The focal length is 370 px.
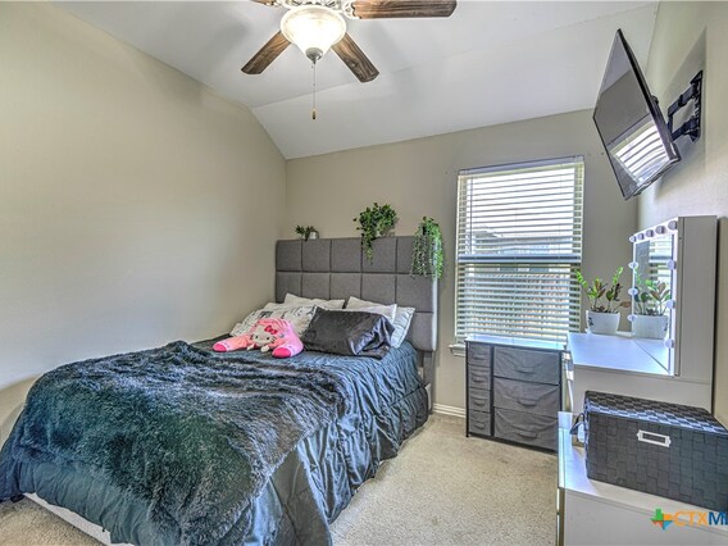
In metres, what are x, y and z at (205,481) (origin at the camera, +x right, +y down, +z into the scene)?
(-0.55, 0.73, 1.26)

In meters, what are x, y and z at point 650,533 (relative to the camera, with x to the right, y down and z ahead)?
(0.86, 0.79, 1.14)

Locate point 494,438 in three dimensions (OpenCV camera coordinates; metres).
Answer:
(0.99, 1.27, 2.85)

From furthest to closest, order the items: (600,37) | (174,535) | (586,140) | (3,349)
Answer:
(586,140) > (600,37) > (3,349) > (174,535)

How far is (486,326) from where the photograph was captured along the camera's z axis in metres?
3.23

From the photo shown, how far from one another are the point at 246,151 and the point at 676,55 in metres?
3.20

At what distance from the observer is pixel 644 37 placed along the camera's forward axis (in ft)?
7.84

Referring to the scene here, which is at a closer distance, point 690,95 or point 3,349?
point 690,95

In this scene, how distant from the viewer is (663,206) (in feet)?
6.64

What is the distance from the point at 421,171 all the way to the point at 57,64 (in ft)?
9.06

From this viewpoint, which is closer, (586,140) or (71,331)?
(71,331)

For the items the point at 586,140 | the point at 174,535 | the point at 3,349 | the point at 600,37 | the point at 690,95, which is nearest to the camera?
the point at 174,535

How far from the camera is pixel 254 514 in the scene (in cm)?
135

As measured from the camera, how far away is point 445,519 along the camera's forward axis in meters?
1.94

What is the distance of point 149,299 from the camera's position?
2.70 metres

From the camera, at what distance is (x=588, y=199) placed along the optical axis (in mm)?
2863

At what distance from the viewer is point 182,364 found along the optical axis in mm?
2242

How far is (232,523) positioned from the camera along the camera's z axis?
124 centimetres

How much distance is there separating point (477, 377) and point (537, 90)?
2.24 meters

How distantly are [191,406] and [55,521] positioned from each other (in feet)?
3.74

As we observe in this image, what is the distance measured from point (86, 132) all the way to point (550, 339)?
3661mm

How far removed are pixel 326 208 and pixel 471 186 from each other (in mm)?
1486

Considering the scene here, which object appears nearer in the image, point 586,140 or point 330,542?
point 330,542
